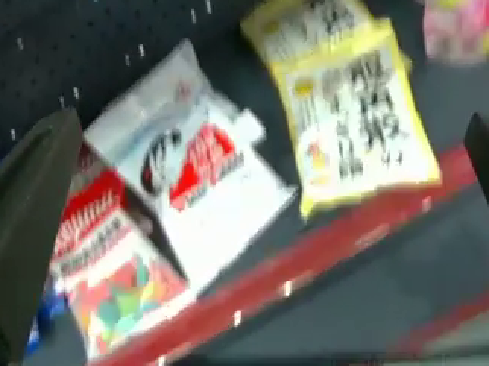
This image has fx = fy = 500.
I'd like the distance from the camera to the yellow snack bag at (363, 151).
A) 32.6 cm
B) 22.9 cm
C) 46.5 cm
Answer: C)
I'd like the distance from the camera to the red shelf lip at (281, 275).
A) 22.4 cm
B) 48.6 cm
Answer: B)
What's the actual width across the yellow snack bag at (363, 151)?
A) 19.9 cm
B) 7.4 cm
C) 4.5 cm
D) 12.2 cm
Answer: D)
